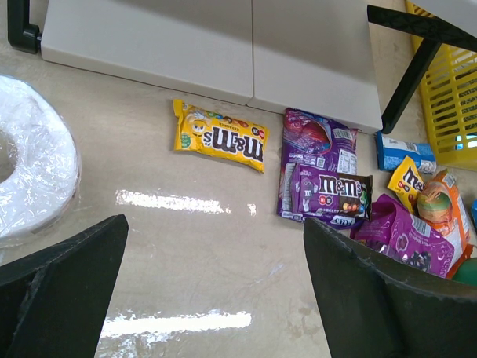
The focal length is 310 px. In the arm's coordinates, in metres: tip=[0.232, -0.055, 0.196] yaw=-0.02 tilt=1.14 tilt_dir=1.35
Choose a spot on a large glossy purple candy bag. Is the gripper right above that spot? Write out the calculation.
Large glossy purple candy bag: pixel (397, 234)
Going straight down, the gripper lands at: (146, 238)
Gap right in the picture ~ 0.305 m
Gap up in the picture ~ 0.009 m
Picture right, in the arm's axes = (cos(yaw), sin(yaw)) = (cos(-0.02), sin(-0.02)) = (1.000, -0.020)
Picture up, in the arm's axes = (-sin(yaw), cos(yaw)) = (0.020, 1.000)
Move = gap right * picture right + gap up * picture up = 0.305 * (1.000, -0.020) + 0.009 * (0.020, 1.000) = (0.305, 0.003) m
Goal = tip + move = (0.232, -0.055) + (0.305, 0.003) = (0.537, -0.052) m
Distance to move = sqrt(0.305**2 + 0.003**2) = 0.305 m
Lined up (within 0.02 m)? 0.305 >= 0.02, so no
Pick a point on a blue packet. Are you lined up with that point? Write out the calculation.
Blue packet: pixel (392, 150)
Going straight down, the gripper lands at: (146, 238)
Gap right in the picture ~ 0.371 m
Gap up in the picture ~ 0.143 m
Picture right, in the arm's axes = (cos(yaw), sin(yaw)) = (cos(-0.02), sin(-0.02)) = (1.000, -0.020)
Picture up, in the arm's axes = (-sin(yaw), cos(yaw)) = (0.020, 1.000)
Move = gap right * picture right + gap up * picture up = 0.371 * (1.000, -0.020) + 0.143 * (0.020, 1.000) = (0.374, 0.136) m
Goal = tip + move = (0.232, -0.055) + (0.374, 0.136) = (0.606, 0.081) m
Distance to move = sqrt(0.374**2 + 0.136**2) = 0.398 m
Lined up (within 0.02 m)? 0.398 >= 0.02, so no
